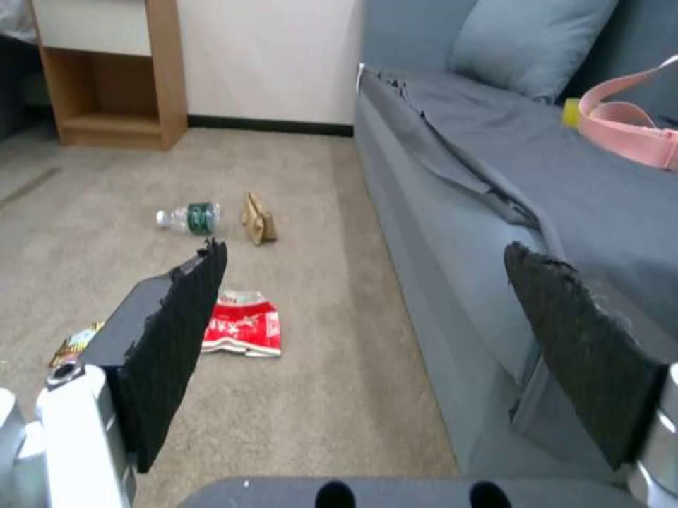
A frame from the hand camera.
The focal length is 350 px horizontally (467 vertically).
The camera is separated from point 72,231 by 899 millimeters.
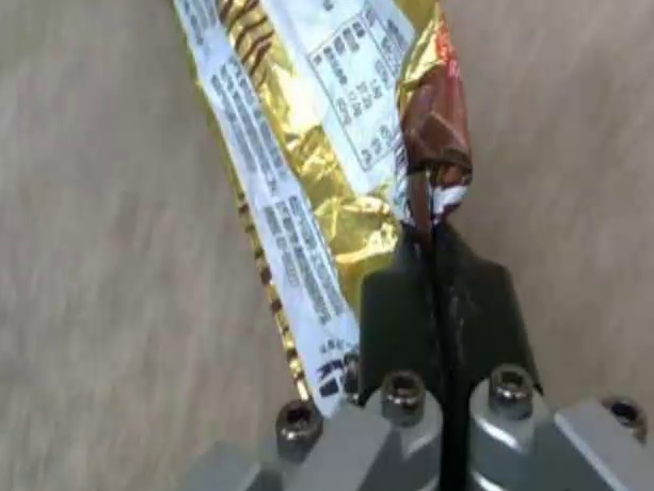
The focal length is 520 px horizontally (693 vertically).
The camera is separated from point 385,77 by 149 millimeters.
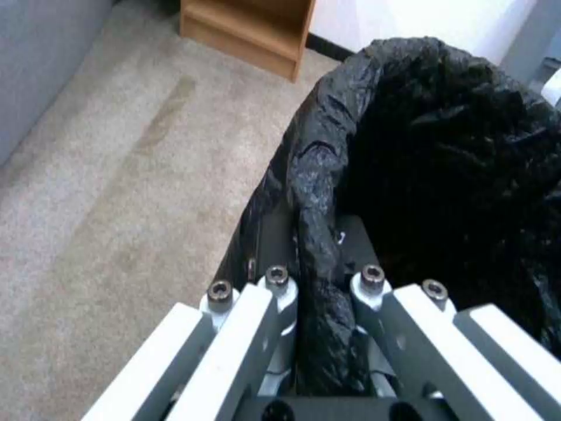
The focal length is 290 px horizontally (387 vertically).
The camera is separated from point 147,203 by 486 millimeters.
